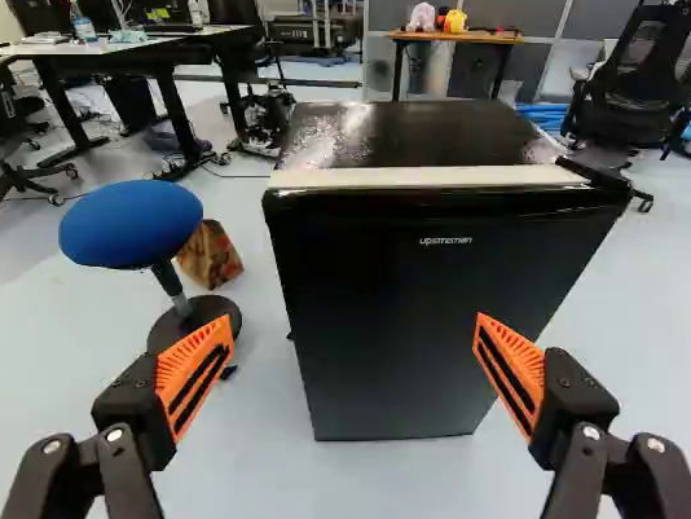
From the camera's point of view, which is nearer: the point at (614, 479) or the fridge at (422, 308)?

the point at (614, 479)

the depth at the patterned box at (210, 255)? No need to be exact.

roughly 1228 millimetres

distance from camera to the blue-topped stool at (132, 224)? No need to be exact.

roughly 690 millimetres

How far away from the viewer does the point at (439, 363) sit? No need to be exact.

roughly 614 millimetres

